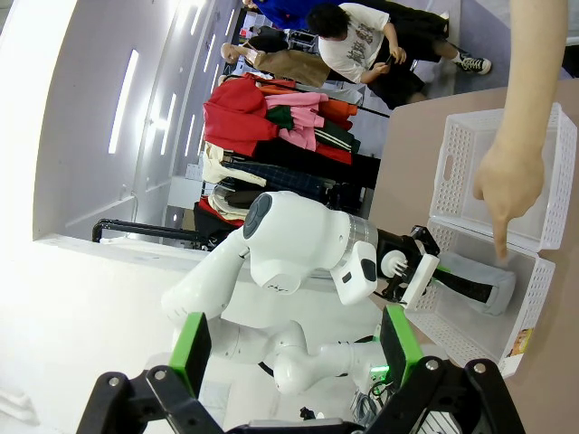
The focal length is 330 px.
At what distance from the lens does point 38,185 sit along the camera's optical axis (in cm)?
163.8

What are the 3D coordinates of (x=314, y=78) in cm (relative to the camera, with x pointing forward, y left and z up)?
(296.7, -20.3, 140.8)

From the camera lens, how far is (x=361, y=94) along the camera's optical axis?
3.588 meters

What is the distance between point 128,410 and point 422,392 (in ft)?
0.328

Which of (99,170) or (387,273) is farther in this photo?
(99,170)

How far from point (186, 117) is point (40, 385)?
16.671 feet

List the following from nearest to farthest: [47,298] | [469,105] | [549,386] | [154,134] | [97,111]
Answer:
1. [549,386]
2. [469,105]
3. [47,298]
4. [97,111]
5. [154,134]

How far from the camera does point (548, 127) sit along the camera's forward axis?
0.395 meters

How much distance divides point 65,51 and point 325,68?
2266 millimetres

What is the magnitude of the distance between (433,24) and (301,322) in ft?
6.867

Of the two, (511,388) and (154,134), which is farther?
(154,134)

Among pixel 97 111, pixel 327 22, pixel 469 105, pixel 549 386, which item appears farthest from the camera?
pixel 97 111

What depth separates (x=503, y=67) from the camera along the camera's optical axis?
1.427 m

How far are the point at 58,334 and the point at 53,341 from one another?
0.090m

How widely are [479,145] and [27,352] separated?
2873mm

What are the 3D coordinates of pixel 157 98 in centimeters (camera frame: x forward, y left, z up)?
(387.5, 179.0, 165.8)

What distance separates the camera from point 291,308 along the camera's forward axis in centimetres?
202.7

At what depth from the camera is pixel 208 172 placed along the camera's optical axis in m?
1.965

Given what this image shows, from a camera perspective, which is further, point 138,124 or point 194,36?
point 194,36

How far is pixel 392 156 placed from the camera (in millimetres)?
958

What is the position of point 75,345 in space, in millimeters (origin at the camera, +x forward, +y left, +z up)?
(1804, 1500, -842)

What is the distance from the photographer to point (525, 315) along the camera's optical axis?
1.190ft

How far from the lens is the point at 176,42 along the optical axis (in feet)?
12.956
